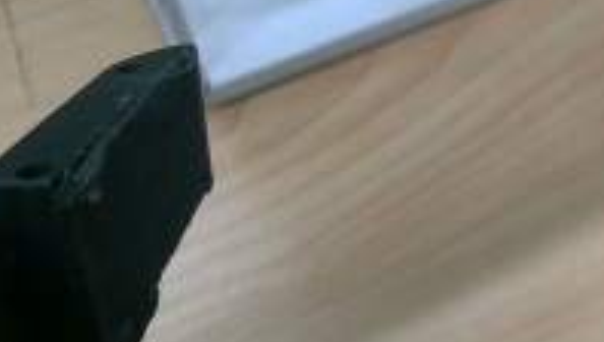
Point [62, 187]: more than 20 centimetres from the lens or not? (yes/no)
No.
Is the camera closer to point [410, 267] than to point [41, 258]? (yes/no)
No.
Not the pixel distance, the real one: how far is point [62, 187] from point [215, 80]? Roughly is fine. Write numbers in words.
Sixteen centimetres.
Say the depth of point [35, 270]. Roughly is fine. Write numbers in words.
Eight centimetres.
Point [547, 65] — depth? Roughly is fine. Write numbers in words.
Twenty-four centimetres.
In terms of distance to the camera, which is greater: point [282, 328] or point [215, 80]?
Point [215, 80].
